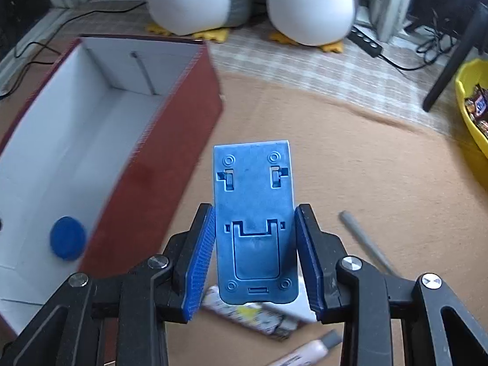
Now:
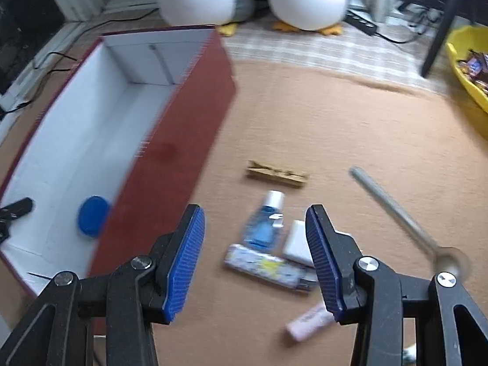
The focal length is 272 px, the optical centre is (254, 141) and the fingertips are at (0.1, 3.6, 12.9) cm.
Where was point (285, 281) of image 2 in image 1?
[262, 328]
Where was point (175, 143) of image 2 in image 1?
[156, 167]
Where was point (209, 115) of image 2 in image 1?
[192, 139]
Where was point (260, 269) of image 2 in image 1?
[237, 314]
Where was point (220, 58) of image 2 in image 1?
[208, 76]
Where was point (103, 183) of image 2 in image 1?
[76, 202]
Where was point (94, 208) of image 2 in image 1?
[65, 230]
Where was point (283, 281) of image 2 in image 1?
[260, 328]
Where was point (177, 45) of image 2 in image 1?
[161, 56]
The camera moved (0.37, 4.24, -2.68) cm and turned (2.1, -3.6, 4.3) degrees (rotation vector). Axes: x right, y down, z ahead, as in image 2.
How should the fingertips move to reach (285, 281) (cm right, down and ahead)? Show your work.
Match in image 1: (262, 328)
Lens distortion: too large to triangulate
Estimated depth ≈ 20.9 cm
Right of the camera ≈ 2.6 cm
Down from the camera ≈ 12.0 cm
Offset = (right, down, depth) - fingertips = (2.6, 12.0, 20.9) - (0.1, 3.6, 12.9) = (2.5, 8.4, 8.0) cm
Between the fingers? no
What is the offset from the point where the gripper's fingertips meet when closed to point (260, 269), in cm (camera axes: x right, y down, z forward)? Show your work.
Match in image 1: (237, 314)
Lens distortion: too large to triangulate
Estimated depth ≈ 21.8 cm
Right of the camera ≈ 0.6 cm
Down from the camera ≈ 11.1 cm
Offset = (right, down, depth) - fingertips = (0.6, 11.1, 21.8) - (0.1, 3.6, 12.9) = (0.5, 7.5, 8.9) cm
Between the fingers? no
